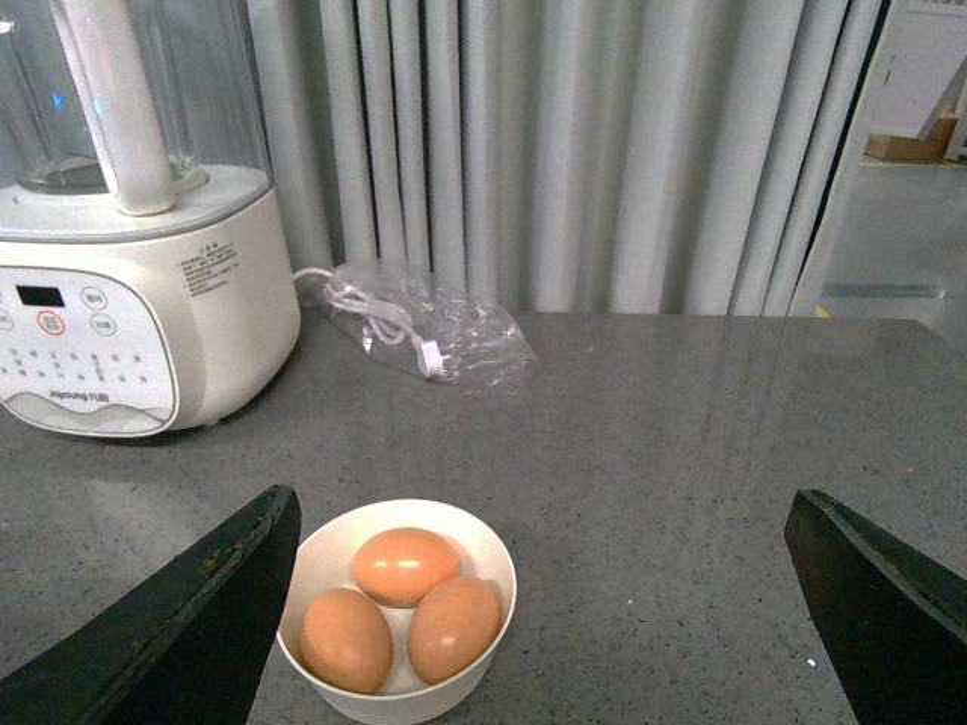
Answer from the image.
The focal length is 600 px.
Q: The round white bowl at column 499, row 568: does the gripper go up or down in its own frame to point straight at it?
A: down
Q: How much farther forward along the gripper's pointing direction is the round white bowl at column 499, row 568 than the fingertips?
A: 0.146 m
